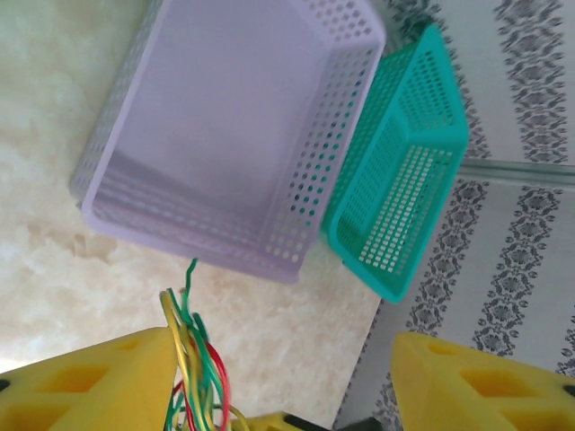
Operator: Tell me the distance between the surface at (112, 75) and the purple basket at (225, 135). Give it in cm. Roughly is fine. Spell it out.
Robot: thirteen centimetres
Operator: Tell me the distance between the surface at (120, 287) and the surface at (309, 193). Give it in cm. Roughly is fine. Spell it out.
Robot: twenty-four centimetres
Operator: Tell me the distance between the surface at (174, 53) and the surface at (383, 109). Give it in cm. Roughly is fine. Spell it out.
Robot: twenty-six centimetres
